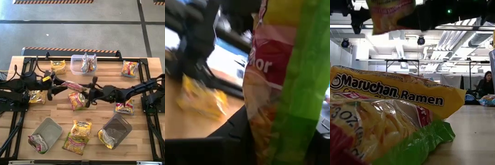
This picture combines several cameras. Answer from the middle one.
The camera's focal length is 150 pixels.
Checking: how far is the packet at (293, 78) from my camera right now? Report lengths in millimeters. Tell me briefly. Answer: In camera coordinates, the packet at (293, 78) has a depth of 59 millimeters.
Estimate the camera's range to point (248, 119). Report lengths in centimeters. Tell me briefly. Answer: Along the camera's viewing axis, point (248, 119) is 7.6 centimeters out.
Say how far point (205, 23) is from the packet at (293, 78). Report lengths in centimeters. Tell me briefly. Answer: Measured point to point, point (205, 23) and the packet at (293, 78) are 43.5 centimeters apart.
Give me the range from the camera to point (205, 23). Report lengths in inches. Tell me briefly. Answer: Point (205, 23) is at a depth of 17.1 inches.
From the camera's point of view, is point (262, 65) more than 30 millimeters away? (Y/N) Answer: Y
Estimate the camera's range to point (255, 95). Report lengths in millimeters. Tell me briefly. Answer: In camera coordinates, point (255, 95) has a depth of 71 millimeters.
